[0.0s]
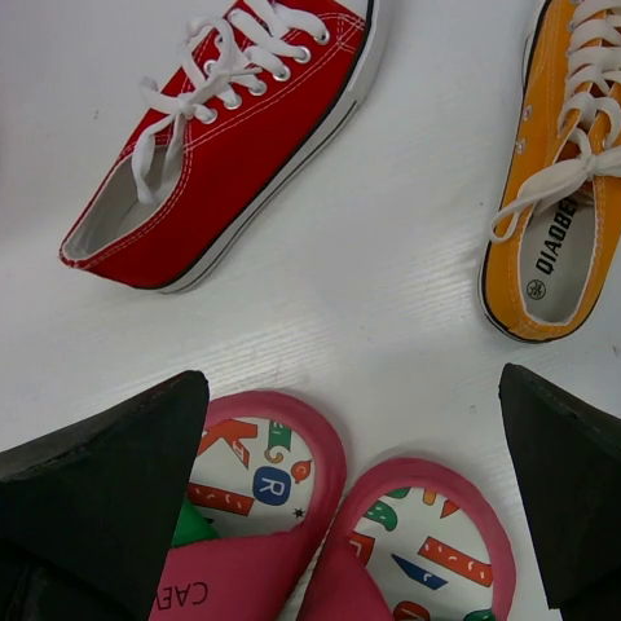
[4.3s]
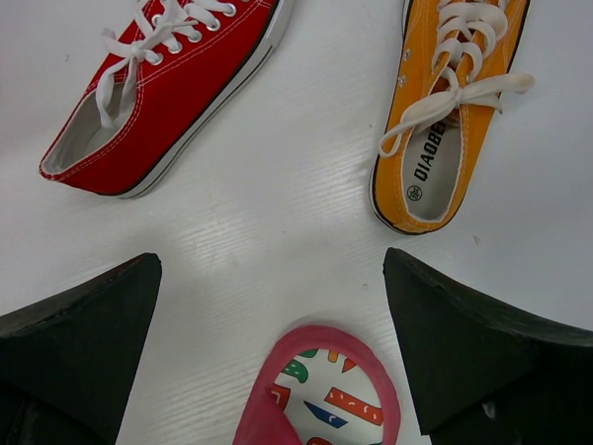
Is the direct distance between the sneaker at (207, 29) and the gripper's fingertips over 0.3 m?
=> No
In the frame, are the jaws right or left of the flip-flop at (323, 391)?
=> Left
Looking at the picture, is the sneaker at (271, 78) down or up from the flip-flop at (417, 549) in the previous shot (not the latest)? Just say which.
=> Up
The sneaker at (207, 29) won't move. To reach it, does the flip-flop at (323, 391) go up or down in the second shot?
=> Up
